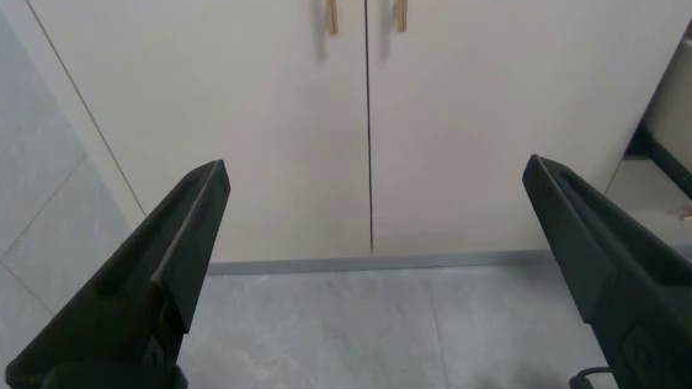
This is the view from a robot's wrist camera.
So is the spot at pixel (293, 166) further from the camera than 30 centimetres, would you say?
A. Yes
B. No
A

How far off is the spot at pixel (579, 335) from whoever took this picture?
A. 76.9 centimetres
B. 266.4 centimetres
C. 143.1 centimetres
A

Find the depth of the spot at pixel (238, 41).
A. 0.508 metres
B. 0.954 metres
A

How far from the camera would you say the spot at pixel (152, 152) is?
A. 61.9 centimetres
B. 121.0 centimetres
A

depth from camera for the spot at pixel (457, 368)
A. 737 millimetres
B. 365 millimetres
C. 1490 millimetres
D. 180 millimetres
A

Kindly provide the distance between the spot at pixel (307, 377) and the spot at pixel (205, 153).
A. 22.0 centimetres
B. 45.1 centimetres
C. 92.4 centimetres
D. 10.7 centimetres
B

